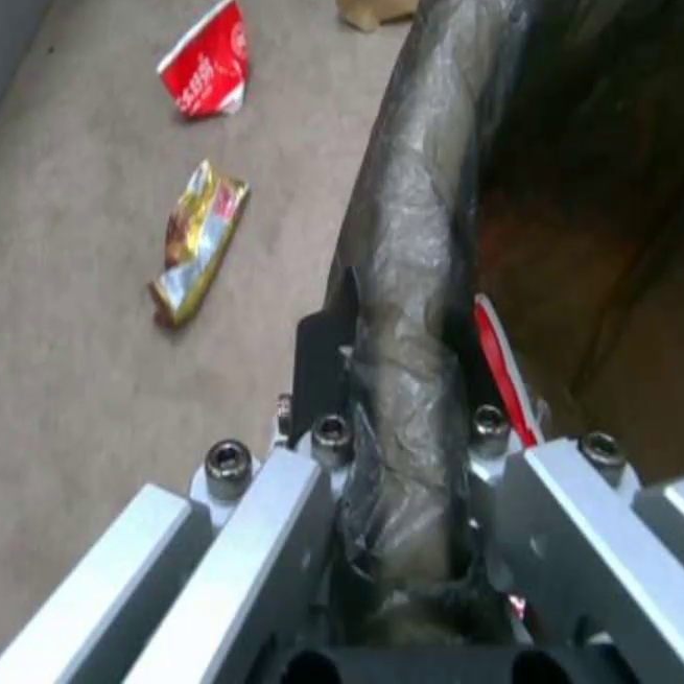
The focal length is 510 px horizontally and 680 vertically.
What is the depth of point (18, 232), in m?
0.613
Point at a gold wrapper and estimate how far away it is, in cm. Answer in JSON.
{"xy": [204, 220], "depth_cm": 60.8}
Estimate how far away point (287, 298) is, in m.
0.575
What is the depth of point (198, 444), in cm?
48.4
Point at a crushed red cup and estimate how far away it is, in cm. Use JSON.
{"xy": [204, 71], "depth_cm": 72.4}
